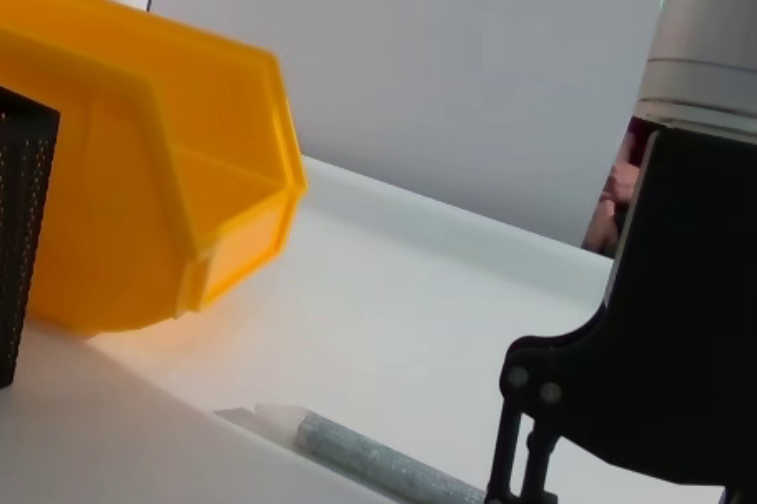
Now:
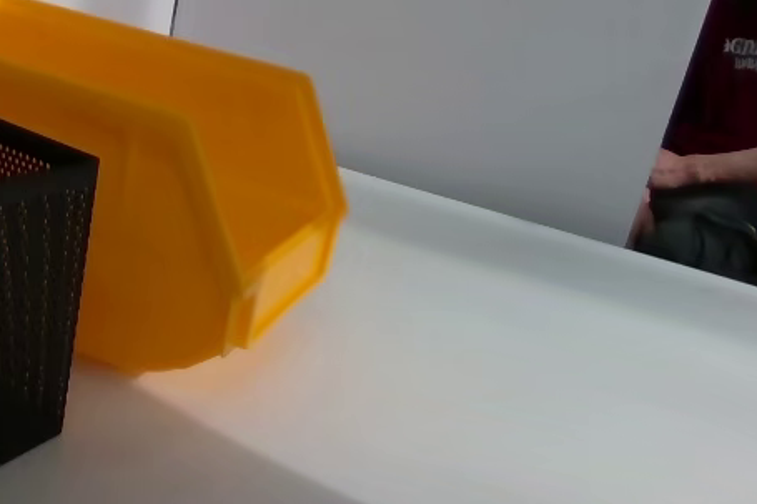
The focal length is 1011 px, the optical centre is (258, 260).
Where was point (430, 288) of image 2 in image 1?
[385, 273]
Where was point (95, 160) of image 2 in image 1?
[55, 114]
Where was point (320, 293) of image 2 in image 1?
[277, 271]
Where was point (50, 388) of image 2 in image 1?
[2, 338]
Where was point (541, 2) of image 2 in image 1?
[509, 2]
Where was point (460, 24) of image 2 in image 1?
[429, 20]
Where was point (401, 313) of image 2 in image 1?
[355, 294]
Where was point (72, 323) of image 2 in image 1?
[26, 275]
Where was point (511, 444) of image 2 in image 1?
[452, 420]
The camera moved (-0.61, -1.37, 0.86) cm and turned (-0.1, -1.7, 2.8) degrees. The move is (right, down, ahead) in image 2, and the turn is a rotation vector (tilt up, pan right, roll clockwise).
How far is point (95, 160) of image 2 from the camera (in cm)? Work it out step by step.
Match in image 1: (55, 114)
Lens distortion: small
Corrected for the turn = (55, 114) rotated by (0.1, 1.7, -2.8) degrees = (79, 122)
Shift in y = 122 - 160 = -38 px
Pixels from centre = 122 - 260 = -138 px
Depth = (focal length * move down - pixels from centre * move ahead) / shift = (1011 * (-1.37) - (-138) * 0.86) / (-38) = (-1385.07 - (-118.68)) / (-38) = -1266.39 / (-38) = 33.3 cm
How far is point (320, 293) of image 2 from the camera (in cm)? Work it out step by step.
Match in image 1: (277, 271)
Lens distortion: small
Corrected for the turn = (277, 271) rotated by (0.1, 1.7, -2.8) degrees = (307, 268)
Shift in y = 268 - 293 = -25 px
Pixels from centre = 268 - 260 = 8 px
Depth = (focal length * move down - pixels from centre * move ahead) / shift = (1011 * (-1.37) - 8 * 0.86) / (-25) = (-1385.07 - 6.88) / (-25) = -1391.95 / (-25) = 55.7 cm
